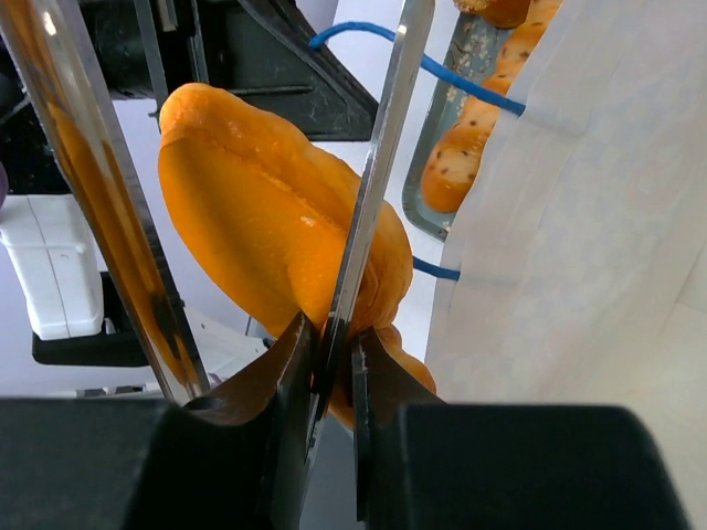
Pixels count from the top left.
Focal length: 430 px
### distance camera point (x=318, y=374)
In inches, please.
4.8

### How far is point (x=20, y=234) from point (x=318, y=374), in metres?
0.304

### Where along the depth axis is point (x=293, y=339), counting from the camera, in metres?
0.112

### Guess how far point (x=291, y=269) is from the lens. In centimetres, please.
12.9

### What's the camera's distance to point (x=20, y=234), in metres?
0.310

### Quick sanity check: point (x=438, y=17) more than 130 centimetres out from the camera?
no

